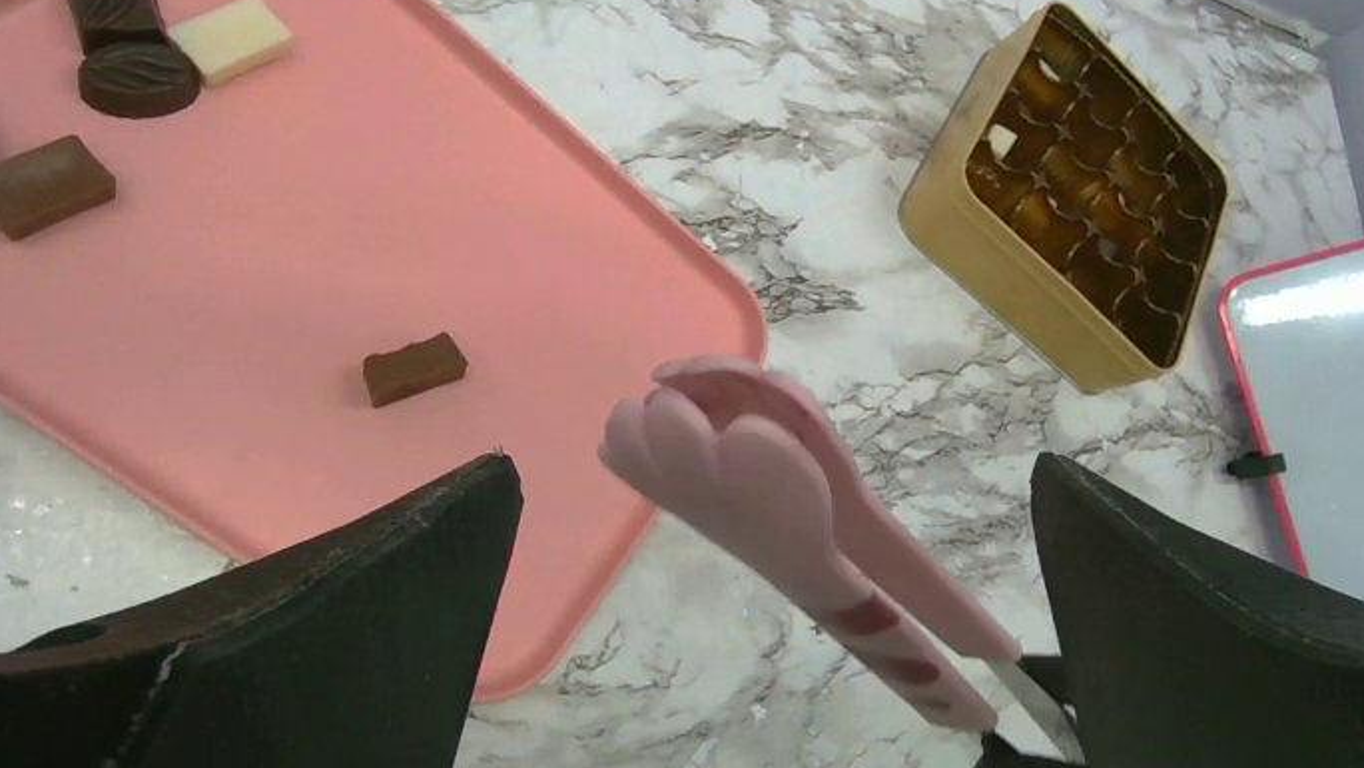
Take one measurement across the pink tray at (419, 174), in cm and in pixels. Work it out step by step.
Actual span ≈ 22.6 cm
Edge pixels: (145, 496), (462, 28)
Span in the image = √((462 − 145)² + (496 − 28)²) = 565 px
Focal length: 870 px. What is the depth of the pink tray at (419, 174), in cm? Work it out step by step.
Distance from the camera = focal length × actual span / span in the image = 870 × 22.6 / 565 = 34.8 cm
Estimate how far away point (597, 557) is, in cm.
36.4
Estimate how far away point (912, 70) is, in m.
0.536
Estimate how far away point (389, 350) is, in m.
0.343
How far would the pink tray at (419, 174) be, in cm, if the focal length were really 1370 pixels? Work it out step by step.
Distance from the camera = focal length × actual span / span in the image = 1370 × 22.6 / 565 = 54.8 cm
